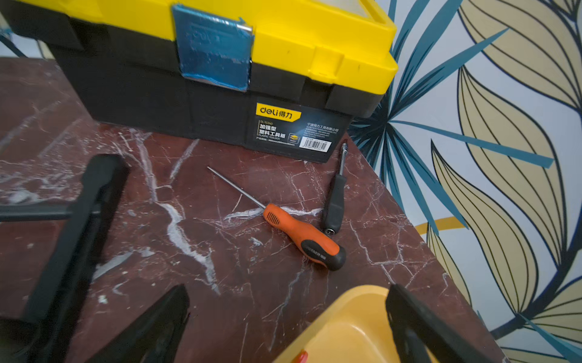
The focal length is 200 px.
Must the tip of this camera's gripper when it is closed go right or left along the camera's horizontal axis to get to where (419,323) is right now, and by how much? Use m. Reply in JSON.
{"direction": "right", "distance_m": 0.047}

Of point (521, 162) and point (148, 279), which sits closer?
point (148, 279)

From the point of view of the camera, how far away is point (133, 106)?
0.809 ft

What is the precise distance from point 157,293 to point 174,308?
0.129 metres

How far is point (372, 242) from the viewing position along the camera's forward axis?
0.871 ft

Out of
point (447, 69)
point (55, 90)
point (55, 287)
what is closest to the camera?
point (55, 287)

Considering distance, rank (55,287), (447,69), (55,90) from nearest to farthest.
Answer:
(55,287) → (447,69) → (55,90)

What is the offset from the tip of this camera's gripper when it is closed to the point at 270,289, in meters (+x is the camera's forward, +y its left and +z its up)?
(0.111, 0.016, -0.054)

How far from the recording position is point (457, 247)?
294 millimetres

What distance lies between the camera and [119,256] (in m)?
0.193

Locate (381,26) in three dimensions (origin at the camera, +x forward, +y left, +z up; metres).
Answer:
(0.185, -0.087, 0.129)

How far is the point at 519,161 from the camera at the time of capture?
0.222 meters

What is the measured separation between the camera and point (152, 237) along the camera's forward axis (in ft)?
0.684

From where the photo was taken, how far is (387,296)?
9.6 centimetres

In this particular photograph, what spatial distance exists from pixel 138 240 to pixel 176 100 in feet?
0.482

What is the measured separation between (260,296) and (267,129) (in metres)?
0.182

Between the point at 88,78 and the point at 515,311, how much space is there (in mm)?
552

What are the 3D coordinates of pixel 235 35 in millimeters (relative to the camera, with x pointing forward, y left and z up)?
(177, 44, 116)

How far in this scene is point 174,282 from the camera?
0.627 feet

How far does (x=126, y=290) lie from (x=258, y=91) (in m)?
0.215

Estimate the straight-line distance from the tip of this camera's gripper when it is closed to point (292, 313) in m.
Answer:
0.126

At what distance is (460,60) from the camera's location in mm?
254

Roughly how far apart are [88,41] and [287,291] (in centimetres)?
29.0

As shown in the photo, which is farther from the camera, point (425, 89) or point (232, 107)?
point (425, 89)

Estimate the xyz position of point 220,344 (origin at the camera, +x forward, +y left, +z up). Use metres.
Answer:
(0.173, 0.055, -0.131)

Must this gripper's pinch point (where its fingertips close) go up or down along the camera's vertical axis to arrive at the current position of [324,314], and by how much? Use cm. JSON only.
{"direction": "down", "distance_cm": 3.8}

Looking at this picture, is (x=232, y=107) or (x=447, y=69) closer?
(x=232, y=107)
